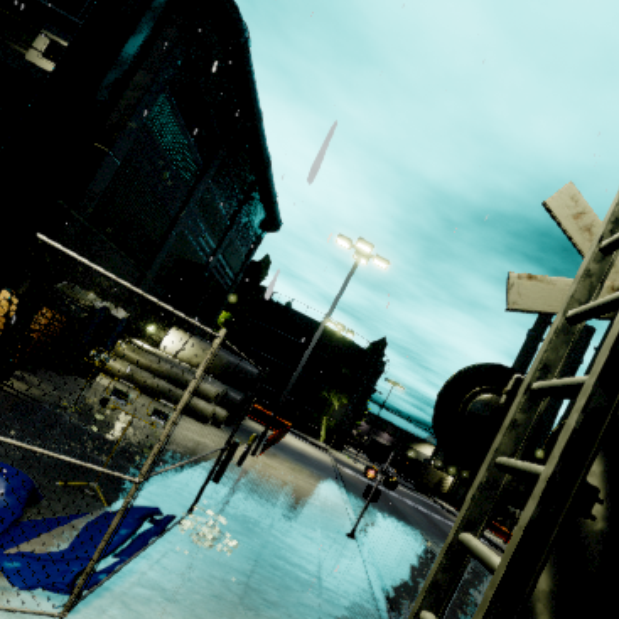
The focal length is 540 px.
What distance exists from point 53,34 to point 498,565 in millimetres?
23714

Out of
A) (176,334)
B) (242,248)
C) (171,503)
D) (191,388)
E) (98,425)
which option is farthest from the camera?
(242,248)

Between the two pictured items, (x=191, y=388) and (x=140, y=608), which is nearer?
(x=191, y=388)

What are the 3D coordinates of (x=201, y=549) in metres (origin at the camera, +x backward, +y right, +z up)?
(-8.59, -1.71, -3.89)

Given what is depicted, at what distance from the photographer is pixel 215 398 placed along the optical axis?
27.4 m

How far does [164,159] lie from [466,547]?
79.7 feet

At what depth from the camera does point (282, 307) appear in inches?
2532

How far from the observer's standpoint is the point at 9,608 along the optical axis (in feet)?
15.9

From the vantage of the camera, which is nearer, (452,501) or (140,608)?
(140,608)

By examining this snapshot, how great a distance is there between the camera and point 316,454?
40.0 m

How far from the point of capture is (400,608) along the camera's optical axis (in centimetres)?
1131

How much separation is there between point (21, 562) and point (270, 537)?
6.31 metres

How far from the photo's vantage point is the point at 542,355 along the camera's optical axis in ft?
9.69

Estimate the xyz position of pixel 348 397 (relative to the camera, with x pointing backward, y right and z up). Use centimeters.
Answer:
(-6349, 488, -1067)

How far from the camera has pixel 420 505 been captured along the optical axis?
46.3 meters

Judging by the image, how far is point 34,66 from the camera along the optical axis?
17628 mm

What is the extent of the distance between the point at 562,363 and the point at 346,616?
7372 millimetres

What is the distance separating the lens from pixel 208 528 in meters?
9.80

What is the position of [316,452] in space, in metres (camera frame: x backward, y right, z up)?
(-41.72, 0.68, -11.42)

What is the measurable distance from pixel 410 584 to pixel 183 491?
7114 mm

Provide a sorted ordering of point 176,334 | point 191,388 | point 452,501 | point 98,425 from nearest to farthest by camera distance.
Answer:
point 191,388
point 98,425
point 176,334
point 452,501

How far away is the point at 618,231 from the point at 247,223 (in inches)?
1511

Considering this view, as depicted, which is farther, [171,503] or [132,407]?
[132,407]
